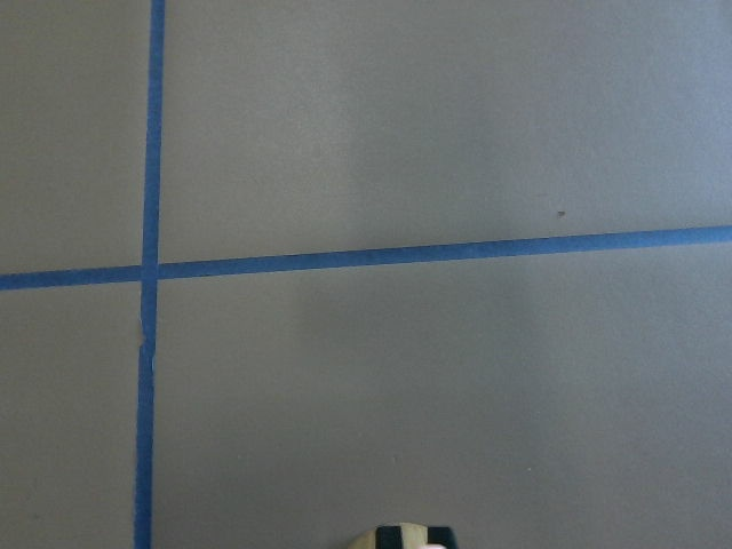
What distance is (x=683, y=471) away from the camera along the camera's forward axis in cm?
30.5

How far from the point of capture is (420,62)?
0.36 m

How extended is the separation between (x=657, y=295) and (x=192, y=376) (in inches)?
11.34

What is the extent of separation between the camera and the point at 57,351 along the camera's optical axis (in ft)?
1.05

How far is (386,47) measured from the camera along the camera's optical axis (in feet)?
1.19

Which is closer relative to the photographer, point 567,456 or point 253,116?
point 567,456

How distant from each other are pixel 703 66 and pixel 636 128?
0.226 ft

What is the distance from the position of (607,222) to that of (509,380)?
0.392 feet

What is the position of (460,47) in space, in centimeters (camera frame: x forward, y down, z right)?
(36.3, -15.5, 6.4)

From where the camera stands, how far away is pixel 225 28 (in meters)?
0.37

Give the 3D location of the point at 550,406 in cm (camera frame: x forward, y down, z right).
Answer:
(31.3, 7.9, 10.8)

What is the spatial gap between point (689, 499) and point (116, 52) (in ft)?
1.51

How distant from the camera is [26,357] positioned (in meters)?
0.32

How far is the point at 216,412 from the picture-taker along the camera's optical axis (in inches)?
12.35

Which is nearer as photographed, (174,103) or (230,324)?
(230,324)

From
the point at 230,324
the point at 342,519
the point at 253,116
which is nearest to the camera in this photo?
the point at 342,519

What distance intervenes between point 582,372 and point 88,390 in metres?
0.30

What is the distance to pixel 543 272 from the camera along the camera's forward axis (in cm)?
33.0

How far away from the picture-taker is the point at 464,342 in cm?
32.1

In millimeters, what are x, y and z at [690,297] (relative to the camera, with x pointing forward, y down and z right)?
(326, 16, 199)

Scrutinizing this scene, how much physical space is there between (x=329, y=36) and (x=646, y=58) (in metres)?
0.22

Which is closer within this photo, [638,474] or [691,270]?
[638,474]

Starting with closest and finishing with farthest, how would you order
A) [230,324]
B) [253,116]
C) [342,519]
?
[342,519]
[230,324]
[253,116]
